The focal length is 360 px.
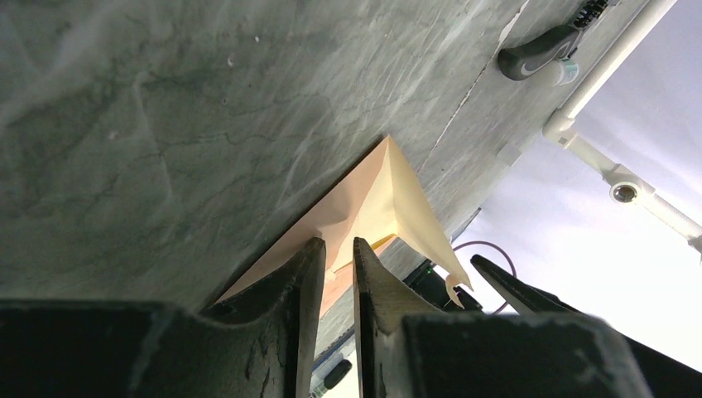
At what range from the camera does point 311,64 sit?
76 mm

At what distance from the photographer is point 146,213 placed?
7.0 centimetres

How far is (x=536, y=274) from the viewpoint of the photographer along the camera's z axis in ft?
2.784

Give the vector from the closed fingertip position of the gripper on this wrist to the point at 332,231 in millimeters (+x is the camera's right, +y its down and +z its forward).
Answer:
(-2, -4, 4)

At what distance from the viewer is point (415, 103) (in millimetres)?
130

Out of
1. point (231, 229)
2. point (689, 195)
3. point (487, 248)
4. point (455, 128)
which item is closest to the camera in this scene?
point (231, 229)

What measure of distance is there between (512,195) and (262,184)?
840mm

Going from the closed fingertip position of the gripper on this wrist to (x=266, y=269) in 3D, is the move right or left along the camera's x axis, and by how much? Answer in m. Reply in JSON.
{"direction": "left", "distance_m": 0.024}

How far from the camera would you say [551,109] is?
51.1 centimetres

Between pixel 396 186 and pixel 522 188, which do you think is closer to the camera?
pixel 396 186

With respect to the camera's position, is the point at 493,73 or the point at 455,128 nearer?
the point at 493,73

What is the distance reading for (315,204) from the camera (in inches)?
4.94

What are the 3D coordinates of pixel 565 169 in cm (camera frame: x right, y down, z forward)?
(45.1, -6.6, 74.1)

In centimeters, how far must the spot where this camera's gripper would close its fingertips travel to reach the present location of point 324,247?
0.6

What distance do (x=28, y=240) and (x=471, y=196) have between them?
0.497m

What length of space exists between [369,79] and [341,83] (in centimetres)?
1.1

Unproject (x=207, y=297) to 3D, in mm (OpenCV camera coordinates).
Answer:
(-46, 31, 114)

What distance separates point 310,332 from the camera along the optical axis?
0.384 ft

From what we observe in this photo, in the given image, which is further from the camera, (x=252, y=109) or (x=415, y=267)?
(x=415, y=267)

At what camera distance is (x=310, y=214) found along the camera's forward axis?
0.415 feet

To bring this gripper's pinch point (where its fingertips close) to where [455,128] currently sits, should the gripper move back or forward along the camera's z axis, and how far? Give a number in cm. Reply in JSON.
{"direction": "forward", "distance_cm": 4.8}

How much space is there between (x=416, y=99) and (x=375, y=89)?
1.27 inches

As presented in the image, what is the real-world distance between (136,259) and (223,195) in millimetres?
23

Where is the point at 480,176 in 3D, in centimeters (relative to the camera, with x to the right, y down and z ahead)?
(15.6, -3.0, 42.6)

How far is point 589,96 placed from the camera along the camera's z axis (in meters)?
0.533

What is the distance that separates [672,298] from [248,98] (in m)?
0.925

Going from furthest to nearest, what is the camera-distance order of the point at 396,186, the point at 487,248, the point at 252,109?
the point at 487,248 → the point at 396,186 → the point at 252,109
